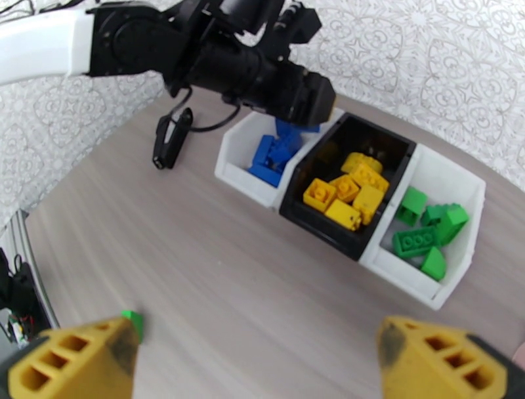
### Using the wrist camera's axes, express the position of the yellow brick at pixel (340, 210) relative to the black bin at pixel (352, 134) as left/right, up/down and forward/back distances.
40 millimeters left, 114 millimeters down and 57 millimeters back.

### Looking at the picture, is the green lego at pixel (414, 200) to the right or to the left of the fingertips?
Right.

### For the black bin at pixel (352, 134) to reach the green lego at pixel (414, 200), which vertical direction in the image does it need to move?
Down.

